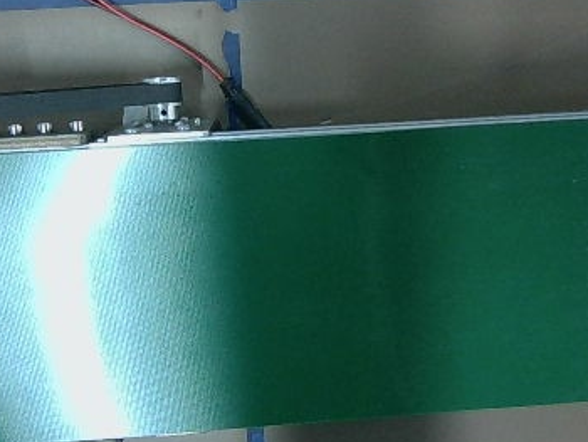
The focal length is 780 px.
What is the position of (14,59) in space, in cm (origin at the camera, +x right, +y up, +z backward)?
(-15.1, 8.7, -42.1)

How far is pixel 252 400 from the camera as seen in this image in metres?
0.395

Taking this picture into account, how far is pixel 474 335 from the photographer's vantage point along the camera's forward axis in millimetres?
392

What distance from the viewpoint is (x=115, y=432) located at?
0.396m

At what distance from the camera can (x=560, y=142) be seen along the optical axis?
1.213ft

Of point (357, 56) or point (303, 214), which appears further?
point (357, 56)

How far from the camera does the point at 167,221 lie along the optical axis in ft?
1.221

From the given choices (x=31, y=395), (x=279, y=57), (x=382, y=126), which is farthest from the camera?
(x=279, y=57)

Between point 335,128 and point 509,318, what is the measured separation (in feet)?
0.429

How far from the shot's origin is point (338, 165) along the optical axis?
1.208ft

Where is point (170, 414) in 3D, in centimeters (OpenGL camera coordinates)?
(-6.2, -9.7, -39.5)

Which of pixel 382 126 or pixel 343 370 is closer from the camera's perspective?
pixel 382 126

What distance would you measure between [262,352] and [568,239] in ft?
0.528

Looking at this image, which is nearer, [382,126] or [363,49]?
[382,126]

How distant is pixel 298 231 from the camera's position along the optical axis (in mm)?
376

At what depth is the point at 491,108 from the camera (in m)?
0.439

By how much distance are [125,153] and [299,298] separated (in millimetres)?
109

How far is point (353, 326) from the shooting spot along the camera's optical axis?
38.8 cm

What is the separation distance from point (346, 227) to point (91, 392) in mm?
151

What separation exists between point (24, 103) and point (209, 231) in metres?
0.106

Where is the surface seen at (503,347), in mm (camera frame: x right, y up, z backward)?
(106, -64, -394)

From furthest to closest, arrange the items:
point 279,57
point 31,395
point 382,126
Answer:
point 279,57 → point 31,395 → point 382,126

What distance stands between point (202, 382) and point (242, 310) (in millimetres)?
43
